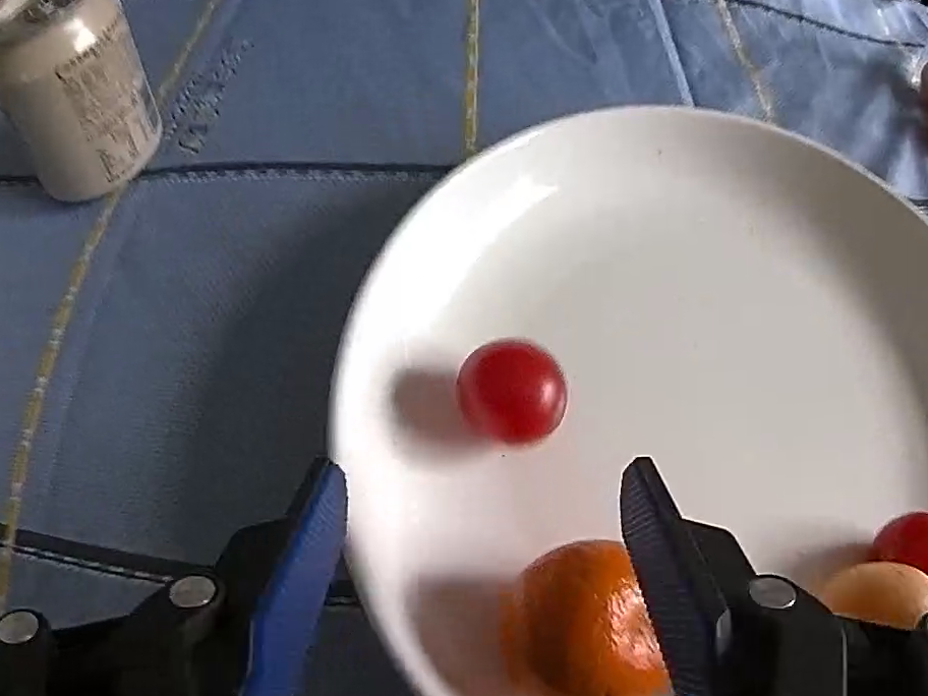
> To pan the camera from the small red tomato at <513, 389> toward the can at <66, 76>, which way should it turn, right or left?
left
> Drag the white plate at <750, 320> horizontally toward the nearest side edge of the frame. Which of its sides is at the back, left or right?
left
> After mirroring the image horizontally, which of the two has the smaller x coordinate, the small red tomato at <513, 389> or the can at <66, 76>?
the small red tomato
